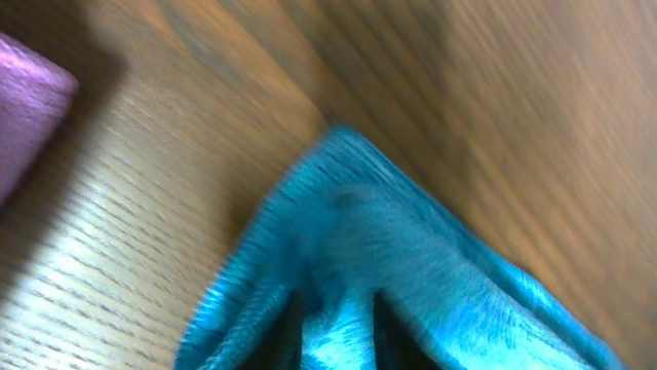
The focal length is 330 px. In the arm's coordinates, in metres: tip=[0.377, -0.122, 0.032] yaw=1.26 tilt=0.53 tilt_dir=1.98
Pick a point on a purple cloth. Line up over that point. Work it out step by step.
Purple cloth: at (37, 85)
Spot straight below the gripper: (285, 258)
Error right in the picture: about -0.068 m
Error up in the picture: about 0.059 m
Picture right, in the arm's axes = (cos(yaw), sin(yaw)) = (cos(1.26), sin(1.26)) = (0.306, 0.952)
Picture up, in the arm's axes = (-sin(yaw), cos(yaw)) = (-0.952, 0.306)
Move = error right * picture right + error up * picture up = -0.068 * (0.306, 0.952) + 0.059 * (-0.952, 0.306) = (-0.077, -0.047) m
New position = tip + move = (0.377, -0.122) + (-0.077, -0.047) = (0.300, -0.169) m
Distance to move = sqrt((-0.077)^2 + (-0.047)^2) = 0.090 m
Lined up before moving (within 0.02 m)? 0.090 >= 0.02, so no
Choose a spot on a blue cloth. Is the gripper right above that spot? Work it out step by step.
Blue cloth: at (350, 234)
Spot straight below the gripper: (285, 258)
Error right in the picture: about 0.029 m
Error up in the picture: about 0.007 m
Picture right, in the arm's axes = (cos(yaw), sin(yaw)) = (cos(1.26), sin(1.26)) = (0.306, 0.952)
Picture up, in the arm's axes = (-sin(yaw), cos(yaw)) = (-0.952, 0.306)
Move = error right * picture right + error up * picture up = 0.029 * (0.306, 0.952) + 0.007 * (-0.952, 0.306) = (0.002, 0.030) m
New position = tip + move = (0.377, -0.122) + (0.002, 0.030) = (0.379, -0.092) m
Distance to move = sqrt(0.002^2 + 0.030^2) = 0.030 m
Lined up (within 0.02 m)? 0.030 >= 0.02, so no
